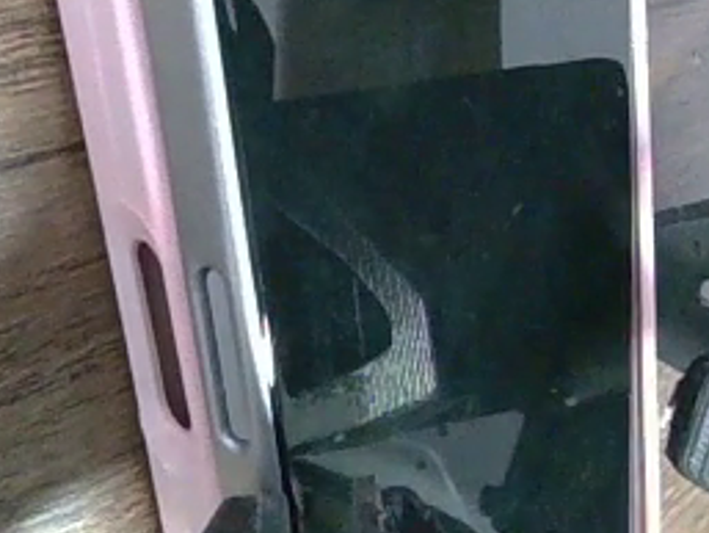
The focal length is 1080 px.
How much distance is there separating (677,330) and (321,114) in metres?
0.09

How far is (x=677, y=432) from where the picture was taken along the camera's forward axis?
0.12 meters

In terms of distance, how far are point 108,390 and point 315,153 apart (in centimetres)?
3.4

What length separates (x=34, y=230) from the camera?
0.310 ft

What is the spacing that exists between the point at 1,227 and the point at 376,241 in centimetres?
3.2

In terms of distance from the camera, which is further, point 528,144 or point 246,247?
point 528,144

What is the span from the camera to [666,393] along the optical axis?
0.614 feet

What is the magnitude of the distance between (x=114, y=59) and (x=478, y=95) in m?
0.04

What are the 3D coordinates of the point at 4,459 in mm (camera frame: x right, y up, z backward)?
(-32, -17, -98)

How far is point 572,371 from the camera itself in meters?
0.12

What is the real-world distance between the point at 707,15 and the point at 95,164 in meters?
0.12

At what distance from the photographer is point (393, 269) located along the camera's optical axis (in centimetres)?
9.7

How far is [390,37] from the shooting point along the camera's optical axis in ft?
0.30

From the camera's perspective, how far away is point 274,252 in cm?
8.7

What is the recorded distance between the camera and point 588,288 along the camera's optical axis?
11.9 centimetres

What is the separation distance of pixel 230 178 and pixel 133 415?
0.114ft

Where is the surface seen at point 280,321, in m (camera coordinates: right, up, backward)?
(-0.006, -0.004, -0.089)

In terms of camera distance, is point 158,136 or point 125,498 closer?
point 158,136

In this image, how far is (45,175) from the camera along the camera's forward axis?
94mm

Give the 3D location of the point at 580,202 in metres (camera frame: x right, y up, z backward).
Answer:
(0.024, 0.007, -0.116)
